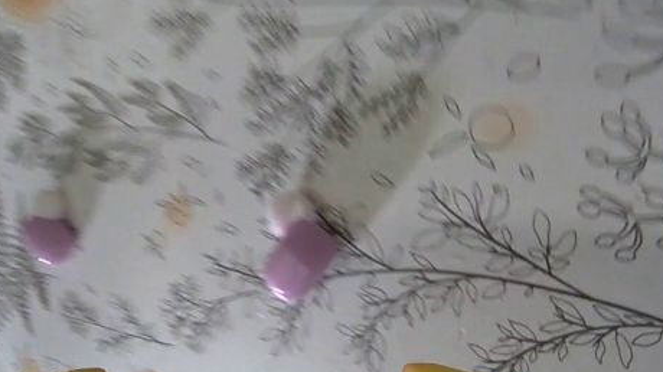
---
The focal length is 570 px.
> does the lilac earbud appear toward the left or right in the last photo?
Left
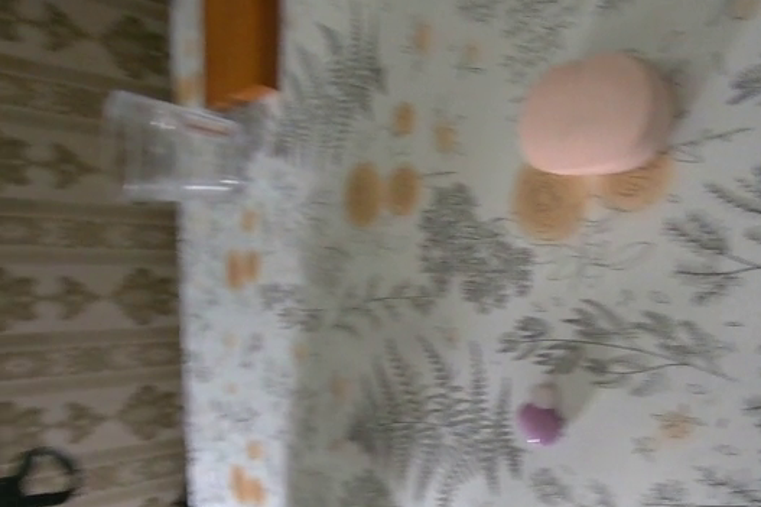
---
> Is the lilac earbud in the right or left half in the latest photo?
Right
